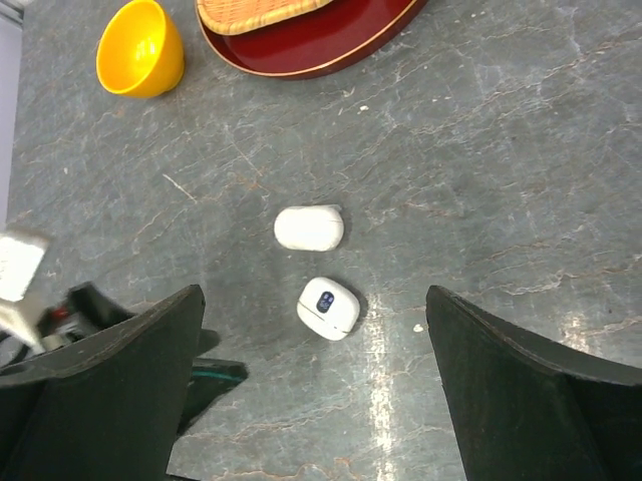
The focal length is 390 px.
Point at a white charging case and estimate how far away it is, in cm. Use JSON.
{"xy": [326, 306], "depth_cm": 32.8}
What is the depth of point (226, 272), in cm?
41.0
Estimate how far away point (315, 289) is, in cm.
33.8
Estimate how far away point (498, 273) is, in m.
0.296
